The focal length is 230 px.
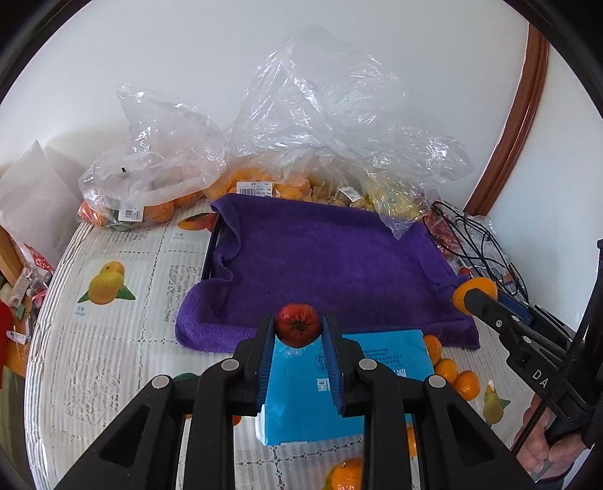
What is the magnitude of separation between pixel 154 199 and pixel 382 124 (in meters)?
0.28

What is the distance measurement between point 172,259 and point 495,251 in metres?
0.66

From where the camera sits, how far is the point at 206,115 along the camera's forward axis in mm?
182

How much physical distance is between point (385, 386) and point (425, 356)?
14.9 centimetres

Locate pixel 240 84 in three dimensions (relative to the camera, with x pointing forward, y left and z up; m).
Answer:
(0.306, 0.098, 0.306)

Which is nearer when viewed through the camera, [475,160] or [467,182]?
[475,160]

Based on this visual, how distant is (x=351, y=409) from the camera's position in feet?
0.21

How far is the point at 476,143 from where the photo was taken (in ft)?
1.39

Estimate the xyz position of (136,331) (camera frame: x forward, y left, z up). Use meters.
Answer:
(0.191, 0.168, -0.072)

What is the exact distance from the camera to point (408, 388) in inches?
2.67

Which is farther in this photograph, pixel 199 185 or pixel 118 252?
pixel 118 252

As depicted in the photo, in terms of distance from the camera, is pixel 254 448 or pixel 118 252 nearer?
pixel 254 448

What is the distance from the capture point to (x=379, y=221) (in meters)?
0.37

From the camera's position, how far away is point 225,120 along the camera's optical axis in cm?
35.2

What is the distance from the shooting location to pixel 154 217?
277mm

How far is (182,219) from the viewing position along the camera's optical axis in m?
0.31

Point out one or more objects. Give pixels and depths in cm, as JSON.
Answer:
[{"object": "blue tissue pack", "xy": [303, 395], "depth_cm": 13.9}, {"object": "small red apple", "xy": [299, 324], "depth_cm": 11.3}, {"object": "purple towel", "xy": [323, 260], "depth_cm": 30.9}]

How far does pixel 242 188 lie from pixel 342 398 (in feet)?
1.05
